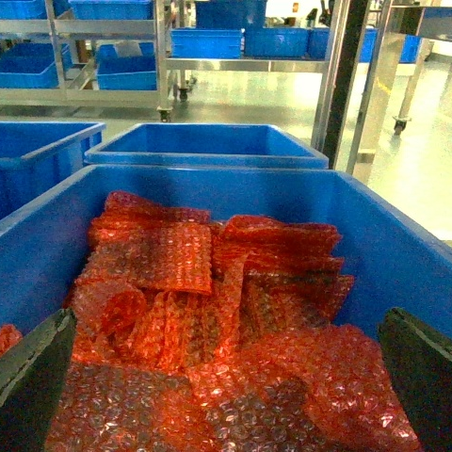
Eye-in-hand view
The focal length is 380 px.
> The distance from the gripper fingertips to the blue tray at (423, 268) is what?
25.3 centimetres
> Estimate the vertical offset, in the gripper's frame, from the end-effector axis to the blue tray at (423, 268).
down 9.7 centimetres
